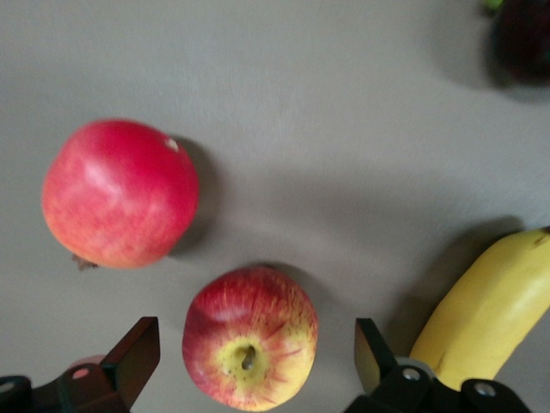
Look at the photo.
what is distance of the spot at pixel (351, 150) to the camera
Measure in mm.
about 202 mm
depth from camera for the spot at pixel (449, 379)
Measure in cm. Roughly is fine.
about 18 cm
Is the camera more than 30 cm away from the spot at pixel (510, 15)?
no
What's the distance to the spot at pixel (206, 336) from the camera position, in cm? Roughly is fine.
about 16 cm
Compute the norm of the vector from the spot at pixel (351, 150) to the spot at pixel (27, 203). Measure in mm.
about 226 mm
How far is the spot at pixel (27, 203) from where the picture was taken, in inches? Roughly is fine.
about 9 in
